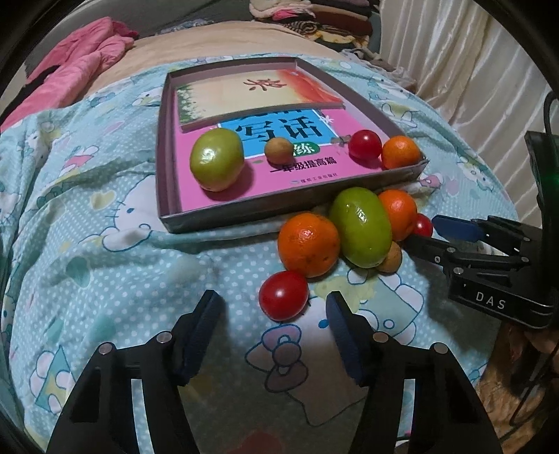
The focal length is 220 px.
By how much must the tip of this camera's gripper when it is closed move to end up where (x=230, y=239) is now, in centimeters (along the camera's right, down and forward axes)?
(-2.7, -3.5, 0.1)

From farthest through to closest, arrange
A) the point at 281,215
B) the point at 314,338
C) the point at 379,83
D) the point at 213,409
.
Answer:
the point at 379,83 → the point at 281,215 → the point at 314,338 → the point at 213,409

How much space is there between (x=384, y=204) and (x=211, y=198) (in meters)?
0.13

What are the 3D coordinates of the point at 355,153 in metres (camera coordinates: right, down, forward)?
(0.073, -0.078, 0.175)

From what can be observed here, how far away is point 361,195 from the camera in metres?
0.13

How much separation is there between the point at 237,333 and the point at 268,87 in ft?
0.92

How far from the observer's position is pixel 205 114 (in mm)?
194

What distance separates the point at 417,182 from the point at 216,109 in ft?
0.72

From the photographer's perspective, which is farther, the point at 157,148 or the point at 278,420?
the point at 157,148

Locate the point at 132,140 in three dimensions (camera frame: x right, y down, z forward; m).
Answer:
(-0.142, -0.098, 0.163)

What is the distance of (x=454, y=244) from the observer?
11.4cm

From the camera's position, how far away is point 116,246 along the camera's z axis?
0.351ft

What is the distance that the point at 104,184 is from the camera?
15.6cm

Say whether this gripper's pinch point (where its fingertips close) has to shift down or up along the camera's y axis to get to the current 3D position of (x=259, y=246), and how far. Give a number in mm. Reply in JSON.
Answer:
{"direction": "up", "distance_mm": 30}

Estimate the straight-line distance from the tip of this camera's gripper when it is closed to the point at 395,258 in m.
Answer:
0.09

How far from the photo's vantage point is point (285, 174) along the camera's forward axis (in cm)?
16.8

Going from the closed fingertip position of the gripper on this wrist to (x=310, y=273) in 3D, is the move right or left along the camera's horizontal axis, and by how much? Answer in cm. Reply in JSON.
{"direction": "right", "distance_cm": 2.1}

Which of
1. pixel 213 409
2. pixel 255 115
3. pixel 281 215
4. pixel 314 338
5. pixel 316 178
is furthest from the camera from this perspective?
pixel 255 115

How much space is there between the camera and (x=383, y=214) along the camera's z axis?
12.6cm

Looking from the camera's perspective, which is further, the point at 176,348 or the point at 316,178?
the point at 316,178

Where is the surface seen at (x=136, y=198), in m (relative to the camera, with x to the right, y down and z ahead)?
(-0.115, -0.034, 0.151)

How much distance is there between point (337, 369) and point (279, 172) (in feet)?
0.49

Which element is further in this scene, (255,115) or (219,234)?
(255,115)

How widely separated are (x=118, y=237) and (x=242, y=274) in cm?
8.3

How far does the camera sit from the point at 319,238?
120mm

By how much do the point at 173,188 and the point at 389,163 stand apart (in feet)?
0.60

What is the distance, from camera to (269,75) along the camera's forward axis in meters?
0.26
